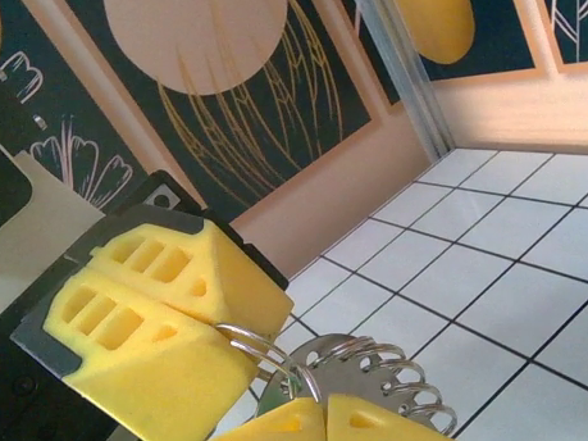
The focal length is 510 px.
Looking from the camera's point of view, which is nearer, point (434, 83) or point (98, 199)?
point (98, 199)

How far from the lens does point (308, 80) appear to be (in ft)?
2.611

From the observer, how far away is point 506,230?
0.584m

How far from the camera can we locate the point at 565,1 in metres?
0.558

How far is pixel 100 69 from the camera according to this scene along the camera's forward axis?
682mm

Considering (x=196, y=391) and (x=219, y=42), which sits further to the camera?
(x=219, y=42)

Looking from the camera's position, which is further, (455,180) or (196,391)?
(455,180)

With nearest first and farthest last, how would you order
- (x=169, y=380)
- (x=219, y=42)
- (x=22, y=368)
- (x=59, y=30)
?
(x=169, y=380) → (x=22, y=368) → (x=59, y=30) → (x=219, y=42)

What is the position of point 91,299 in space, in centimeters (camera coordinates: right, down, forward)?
(-5.3, 2.1, 13.5)

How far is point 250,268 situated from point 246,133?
2.170 feet

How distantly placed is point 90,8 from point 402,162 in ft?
1.729

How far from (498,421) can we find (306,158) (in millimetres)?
517

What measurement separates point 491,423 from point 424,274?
9.12 inches

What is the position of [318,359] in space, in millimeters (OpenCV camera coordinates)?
(6, 33, 118)

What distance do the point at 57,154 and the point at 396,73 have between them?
1.744ft

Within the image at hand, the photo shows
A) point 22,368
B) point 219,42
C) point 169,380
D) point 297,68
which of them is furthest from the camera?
point 297,68

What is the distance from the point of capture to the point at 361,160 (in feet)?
2.784

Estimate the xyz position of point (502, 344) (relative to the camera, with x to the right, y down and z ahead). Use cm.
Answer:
(19.0, 11.2, 44.6)

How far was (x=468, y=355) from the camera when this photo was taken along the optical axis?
0.456m

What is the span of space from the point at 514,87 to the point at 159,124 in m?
0.498

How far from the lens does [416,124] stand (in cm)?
87.6

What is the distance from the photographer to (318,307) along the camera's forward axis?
2.168ft

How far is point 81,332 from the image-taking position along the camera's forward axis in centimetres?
12.3
